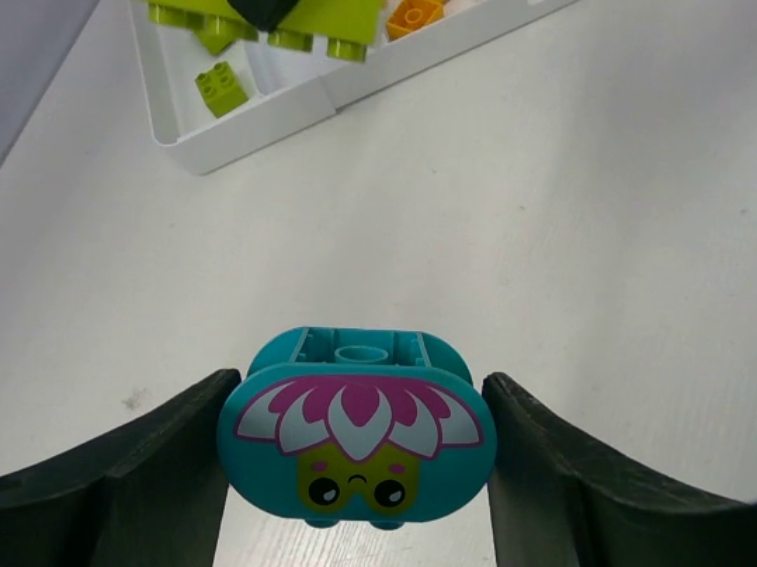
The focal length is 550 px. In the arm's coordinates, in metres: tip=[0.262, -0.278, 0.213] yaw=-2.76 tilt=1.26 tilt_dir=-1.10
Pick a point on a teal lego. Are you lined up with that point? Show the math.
Teal lego: at (357, 441)
Where the gripper would land if lowered vertically: (356, 385)
Gap right in the picture ≈ 0.008 m
Gap up in the picture ≈ -0.020 m
Picture right, in the arm's axes = (cos(yaw), sin(yaw)) = (cos(-2.76), sin(-2.76)) = (-0.928, -0.372)
Picture up, in the arm's axes = (-sin(yaw), cos(yaw)) = (0.372, -0.928)
Move = gap right × picture right + gap up × picture up = 0.008 × (-0.928, -0.372) + (-0.020) × (0.372, -0.928) = (-0.015, 0.016) m
Goal = tip + move = (0.262, -0.278) + (-0.015, 0.016) = (0.247, -0.262) m
Length of the move = √((-0.015)² + 0.016²) = 0.022 m
Lined up (within 0.02 m)? 0.022 ≥ 0.02, so no
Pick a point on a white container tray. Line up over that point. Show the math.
White container tray: at (256, 118)
Where the gripper would land if lowered vertically: (356, 385)
Gap right in the picture ≈ -0.127 m
Gap up in the picture ≈ 0.249 m
Picture right, in the arm's axes = (cos(yaw), sin(yaw)) = (cos(-2.76), sin(-2.76)) = (-0.928, -0.372)
Picture up, in the arm's axes = (-sin(yaw), cos(yaw)) = (0.372, -0.928)
Move = gap right × picture right + gap up × picture up = -0.127 × (-0.928, -0.372) + 0.249 × (0.372, -0.928) = (0.210, -0.184) m
Goal = tip + move = (0.262, -0.278) + (0.210, -0.184) = (0.472, -0.462) m
Length of the move = √(0.210² + (-0.184)²) = 0.279 m
Lined up before the move (within 0.02 m)? 0.279 ≥ 0.02, so no
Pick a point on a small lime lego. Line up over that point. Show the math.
Small lime lego: at (226, 89)
Where the gripper would land if lowered vertically: (356, 385)
Gap right in the picture ≈ -0.161 m
Gap up in the picture ≈ 0.292 m
Picture right, in the arm's axes = (cos(yaw), sin(yaw)) = (cos(-2.76), sin(-2.76)) = (-0.928, -0.372)
Picture up, in the arm's axes = (-sin(yaw), cos(yaw)) = (0.372, -0.928)
Move = gap right × picture right + gap up × picture up = -0.161 × (-0.928, -0.372) + 0.292 × (0.372, -0.928) = (0.258, -0.211) m
Goal = tip + move = (0.262, -0.278) + (0.258, -0.211) = (0.520, -0.489) m
Length of the move = √(0.258² + (-0.211)²) = 0.333 m
Lined up before the move (within 0.02 m)? 0.333 ≥ 0.02, so no
